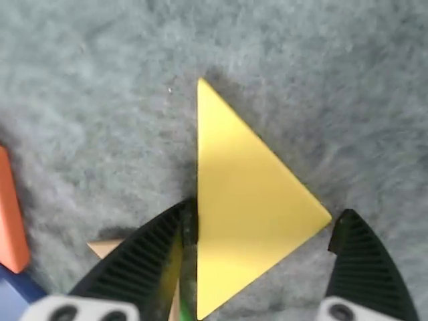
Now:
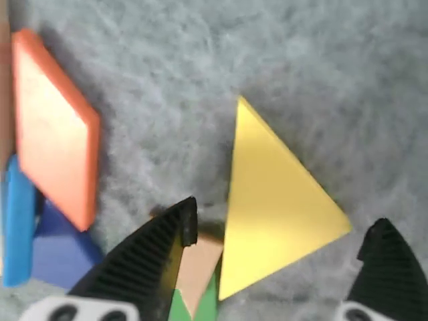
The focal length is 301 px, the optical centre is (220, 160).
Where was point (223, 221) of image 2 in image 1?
hidden
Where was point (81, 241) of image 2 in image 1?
[20, 285]
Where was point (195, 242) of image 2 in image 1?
hidden
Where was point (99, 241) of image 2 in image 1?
[43, 283]
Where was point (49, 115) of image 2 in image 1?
out of view
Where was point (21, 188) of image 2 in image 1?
out of view
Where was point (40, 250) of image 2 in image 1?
out of view
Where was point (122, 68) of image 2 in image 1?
[14, 94]
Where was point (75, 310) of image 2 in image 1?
on the gripper
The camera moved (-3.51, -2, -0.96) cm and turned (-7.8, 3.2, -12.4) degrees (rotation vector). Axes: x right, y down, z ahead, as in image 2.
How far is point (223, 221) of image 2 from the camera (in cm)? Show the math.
In image 1: hidden, so can't triangulate
Depth by eye ≈ 13.3 cm
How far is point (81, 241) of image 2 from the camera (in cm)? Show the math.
In image 1: (20, 285)
Lens distortion: small
Without the rotation = (20, 285) rotated by (7.8, -3.2, 12.4) degrees = (-15, 197)
Shift in x = -15 - 81 = -96 px
Pixels from centre = -15 - 220 = -235 px
Depth = (focal length · move right - pixels from centre · move ahead) / shift = (301 · (-3.51) - (-235) · (-0.96)) / (-96) = (-1056.51 - 225.6) / (-96) = -1282.11 / (-96) = 13.4 cm
